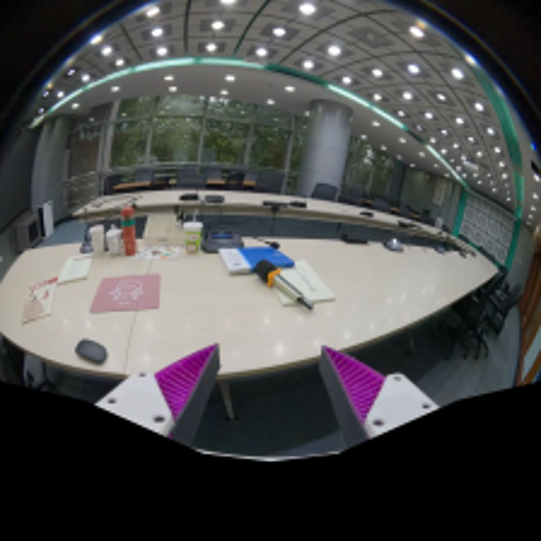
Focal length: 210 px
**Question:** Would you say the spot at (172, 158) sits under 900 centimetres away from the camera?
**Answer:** yes

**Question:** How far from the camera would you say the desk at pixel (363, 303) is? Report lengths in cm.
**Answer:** That's 76.9 centimetres.

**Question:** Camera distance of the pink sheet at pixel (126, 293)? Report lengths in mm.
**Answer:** It's 594 millimetres away.

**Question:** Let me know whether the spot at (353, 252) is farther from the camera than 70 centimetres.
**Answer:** yes

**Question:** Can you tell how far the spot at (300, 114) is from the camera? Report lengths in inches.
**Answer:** 187.4 inches from the camera.

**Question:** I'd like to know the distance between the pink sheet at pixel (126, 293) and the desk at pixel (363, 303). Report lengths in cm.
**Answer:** My estimate is 87.4 centimetres.

